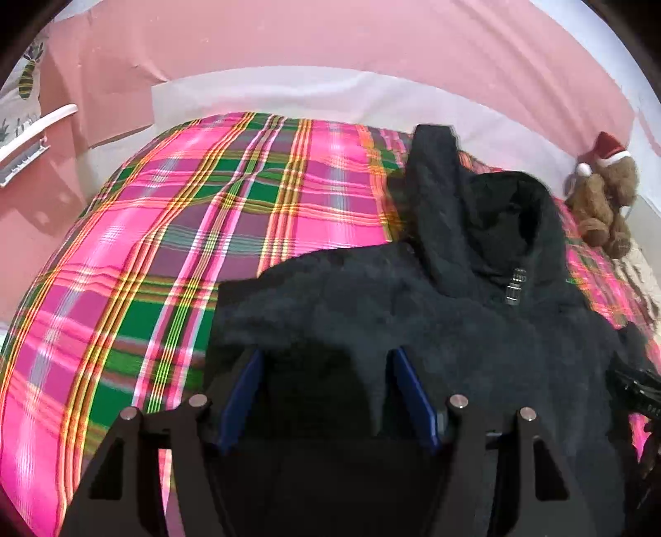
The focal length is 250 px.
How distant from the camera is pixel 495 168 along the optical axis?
0.591 metres

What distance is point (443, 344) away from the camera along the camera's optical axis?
0.141 meters

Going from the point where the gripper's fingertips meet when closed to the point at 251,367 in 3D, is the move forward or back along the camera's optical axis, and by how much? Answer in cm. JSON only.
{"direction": "back", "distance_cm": 3.6}

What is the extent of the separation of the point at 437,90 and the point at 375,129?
0.692 feet

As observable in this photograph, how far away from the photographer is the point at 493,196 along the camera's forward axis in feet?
0.995

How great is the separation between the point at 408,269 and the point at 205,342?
0.164 meters

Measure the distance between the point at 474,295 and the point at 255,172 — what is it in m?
0.318

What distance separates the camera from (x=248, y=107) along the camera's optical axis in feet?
1.707

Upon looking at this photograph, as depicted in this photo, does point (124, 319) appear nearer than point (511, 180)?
Yes

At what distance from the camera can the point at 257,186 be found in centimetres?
31.0

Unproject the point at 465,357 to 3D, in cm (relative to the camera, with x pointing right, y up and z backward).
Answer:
(8.9, -4.7, -14.0)

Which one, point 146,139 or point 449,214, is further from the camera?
point 146,139

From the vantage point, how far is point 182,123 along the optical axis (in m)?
0.489

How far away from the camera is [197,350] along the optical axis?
0.164 meters

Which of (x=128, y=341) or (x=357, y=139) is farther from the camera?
(x=357, y=139)

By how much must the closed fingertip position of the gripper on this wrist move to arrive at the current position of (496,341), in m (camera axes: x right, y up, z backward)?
(0.127, -0.009, -0.025)

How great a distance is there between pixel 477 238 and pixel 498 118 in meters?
0.611

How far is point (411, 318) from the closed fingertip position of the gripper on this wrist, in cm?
5.6

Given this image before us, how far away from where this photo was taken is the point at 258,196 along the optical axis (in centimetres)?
29.6

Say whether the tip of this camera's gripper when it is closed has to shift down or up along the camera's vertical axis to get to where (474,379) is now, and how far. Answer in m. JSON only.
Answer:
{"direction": "down", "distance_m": 0.025}

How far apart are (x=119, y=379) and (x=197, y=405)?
132 mm

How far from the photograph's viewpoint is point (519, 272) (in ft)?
0.653

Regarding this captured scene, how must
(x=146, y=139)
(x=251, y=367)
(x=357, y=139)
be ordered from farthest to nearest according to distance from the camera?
(x=146, y=139) → (x=357, y=139) → (x=251, y=367)

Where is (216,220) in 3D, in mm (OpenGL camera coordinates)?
(-122, 70, -256)

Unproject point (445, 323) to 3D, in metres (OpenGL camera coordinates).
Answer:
(0.078, -0.026, -0.153)

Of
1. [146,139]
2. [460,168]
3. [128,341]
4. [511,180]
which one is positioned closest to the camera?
[128,341]

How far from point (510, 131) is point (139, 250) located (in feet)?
2.945
